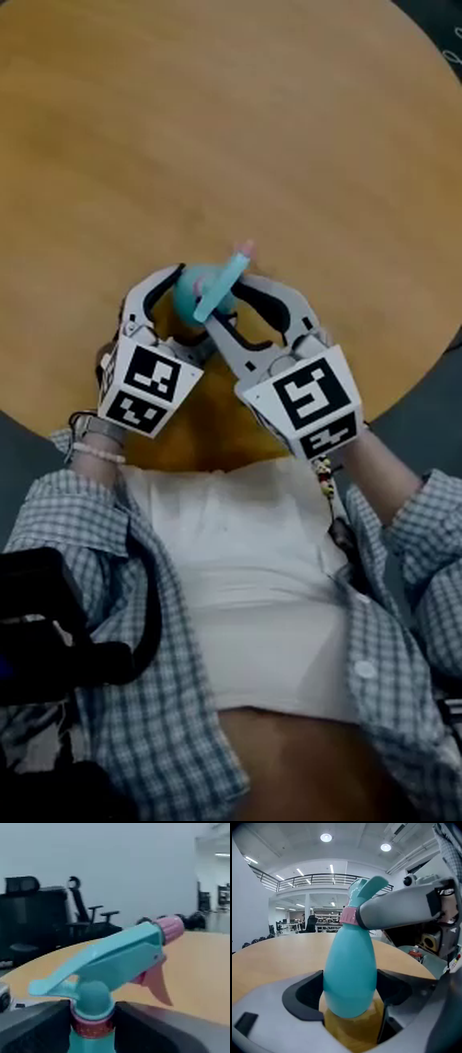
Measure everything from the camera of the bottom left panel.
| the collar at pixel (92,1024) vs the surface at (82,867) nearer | collar at pixel (92,1024) |
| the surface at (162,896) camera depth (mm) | 2819 |
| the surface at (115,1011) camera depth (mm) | 102 |
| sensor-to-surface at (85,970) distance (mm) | 96 |
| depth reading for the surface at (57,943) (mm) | 1845 |
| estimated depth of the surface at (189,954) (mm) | 534 |
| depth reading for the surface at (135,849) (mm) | 2496 |
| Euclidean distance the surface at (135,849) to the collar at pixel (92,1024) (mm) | 2847 |
